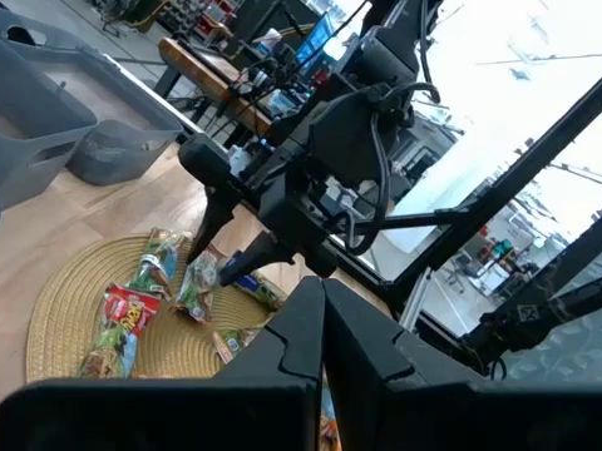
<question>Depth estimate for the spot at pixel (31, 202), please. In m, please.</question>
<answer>about 0.327 metres</answer>
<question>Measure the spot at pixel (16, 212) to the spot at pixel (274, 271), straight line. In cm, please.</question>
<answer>about 31.7 centimetres</answer>
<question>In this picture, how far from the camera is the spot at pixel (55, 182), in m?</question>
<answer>about 0.370 metres</answer>
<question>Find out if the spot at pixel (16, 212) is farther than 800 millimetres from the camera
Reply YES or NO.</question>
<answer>NO</answer>
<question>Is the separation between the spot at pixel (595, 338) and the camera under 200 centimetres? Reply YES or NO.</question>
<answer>YES</answer>
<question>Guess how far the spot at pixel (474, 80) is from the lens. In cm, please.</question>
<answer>about 364.0 centimetres</answer>
